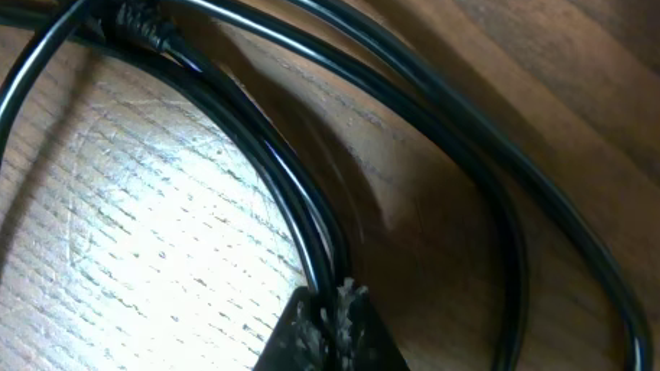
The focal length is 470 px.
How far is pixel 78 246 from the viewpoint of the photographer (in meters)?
0.107

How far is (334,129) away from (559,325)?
0.196 feet

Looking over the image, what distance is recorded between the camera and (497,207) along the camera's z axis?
0.091 metres

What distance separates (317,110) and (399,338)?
5.1cm

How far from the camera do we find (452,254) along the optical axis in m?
0.096

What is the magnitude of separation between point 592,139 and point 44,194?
0.382 ft

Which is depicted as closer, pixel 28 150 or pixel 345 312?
pixel 345 312

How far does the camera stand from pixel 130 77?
97 mm

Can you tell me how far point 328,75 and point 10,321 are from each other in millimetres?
98

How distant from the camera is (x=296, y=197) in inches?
3.68

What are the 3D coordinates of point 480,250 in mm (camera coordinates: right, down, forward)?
(30, 13, 95)

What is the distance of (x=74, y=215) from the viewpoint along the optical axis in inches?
4.16

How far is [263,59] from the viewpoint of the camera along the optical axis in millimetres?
92

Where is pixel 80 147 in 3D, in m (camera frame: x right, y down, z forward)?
(-0.055, -0.008, 0.102)

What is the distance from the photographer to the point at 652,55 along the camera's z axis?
0.084m

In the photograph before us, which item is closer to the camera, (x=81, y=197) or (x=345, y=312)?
(x=345, y=312)

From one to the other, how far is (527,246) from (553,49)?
38 mm

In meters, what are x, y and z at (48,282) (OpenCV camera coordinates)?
(-0.067, 0.023, 0.110)

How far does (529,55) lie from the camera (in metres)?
0.086
